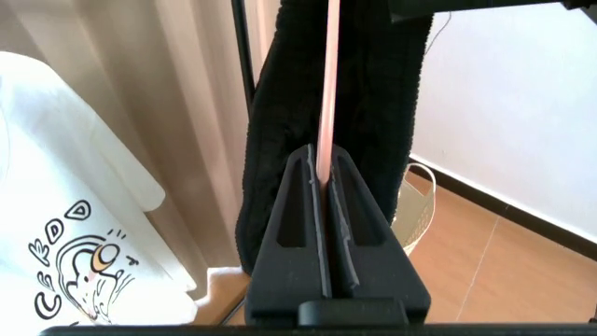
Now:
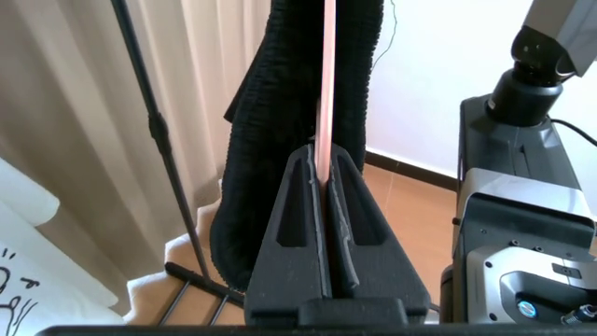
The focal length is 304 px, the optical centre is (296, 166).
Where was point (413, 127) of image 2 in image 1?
[536, 168]
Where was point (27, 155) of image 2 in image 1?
[149, 147]
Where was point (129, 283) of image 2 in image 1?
[209, 270]
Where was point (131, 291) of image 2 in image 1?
[209, 278]
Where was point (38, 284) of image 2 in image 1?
[138, 263]
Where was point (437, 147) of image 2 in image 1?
[565, 197]
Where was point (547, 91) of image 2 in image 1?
out of view
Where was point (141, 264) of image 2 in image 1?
[221, 256]
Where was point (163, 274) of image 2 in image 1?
[239, 269]
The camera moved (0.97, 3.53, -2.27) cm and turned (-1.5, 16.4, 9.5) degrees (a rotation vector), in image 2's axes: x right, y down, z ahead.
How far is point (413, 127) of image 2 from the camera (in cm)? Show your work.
Same point in image 1: (536, 168)
Lens distortion: small
Corrected for the turn = (536, 168) rotated by (1.5, -16.4, -9.5) degrees = (416, 133)
Parallax in y = 133 - 127 = 6 px, too small to triangulate
Depth ≈ 146.2 cm
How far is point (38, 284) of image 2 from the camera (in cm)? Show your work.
Same point in image 1: (138, 263)
Lens distortion: small
Corrected for the turn = (138, 263) rotated by (1.5, -16.4, -9.5) degrees = (31, 312)
Parallax in y = 312 - 284 = 28 px
Pixels from centre = 312 - 166 = 146 px
Depth = (focal length · move down - pixels from centre · move ahead) / parallax = (304 · 3.53 - 146 · (-2.27)) / 28 = (1073.12 - (-331.42)) / 28 = 1404.54 / 28 = 50.2 cm
